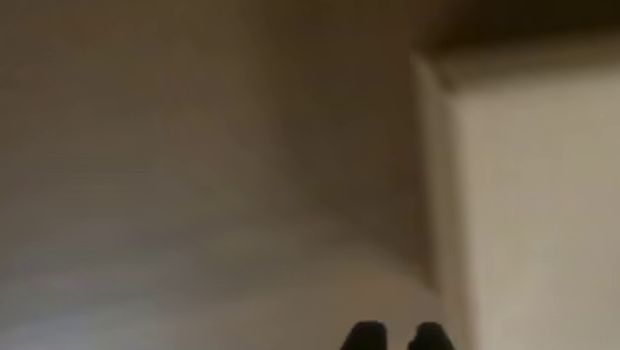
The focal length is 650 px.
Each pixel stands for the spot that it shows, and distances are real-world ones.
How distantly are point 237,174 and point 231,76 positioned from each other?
0.050 m

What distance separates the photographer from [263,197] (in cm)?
34.4

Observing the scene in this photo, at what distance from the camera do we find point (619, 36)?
1.029ft

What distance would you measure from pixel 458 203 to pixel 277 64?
0.129 m

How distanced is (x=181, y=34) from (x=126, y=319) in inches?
6.01

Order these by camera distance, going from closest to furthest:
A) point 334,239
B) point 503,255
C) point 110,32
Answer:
1. point 503,255
2. point 110,32
3. point 334,239

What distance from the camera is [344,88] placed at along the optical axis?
0.328 meters

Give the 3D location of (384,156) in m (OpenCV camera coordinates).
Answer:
(0.039, -0.010, 0.336)

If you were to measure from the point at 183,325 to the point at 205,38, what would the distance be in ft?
0.499

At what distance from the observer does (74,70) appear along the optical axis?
33.1 centimetres

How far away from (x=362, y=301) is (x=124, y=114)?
0.157 m

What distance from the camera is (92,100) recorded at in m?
0.334

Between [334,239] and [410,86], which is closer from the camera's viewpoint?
[410,86]

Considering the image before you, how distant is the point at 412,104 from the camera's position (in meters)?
0.329

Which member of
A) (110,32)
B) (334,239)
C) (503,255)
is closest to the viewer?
(503,255)

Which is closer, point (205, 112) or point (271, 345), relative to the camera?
point (205, 112)

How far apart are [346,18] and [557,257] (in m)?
0.155

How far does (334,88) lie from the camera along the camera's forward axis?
0.328 meters

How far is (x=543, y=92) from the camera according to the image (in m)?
0.224

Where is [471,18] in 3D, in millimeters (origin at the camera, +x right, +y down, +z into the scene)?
(82, -79, 315)

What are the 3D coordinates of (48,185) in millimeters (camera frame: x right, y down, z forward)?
(-128, 4, 346)

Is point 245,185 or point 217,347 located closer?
point 245,185

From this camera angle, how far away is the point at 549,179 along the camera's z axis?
23.2cm
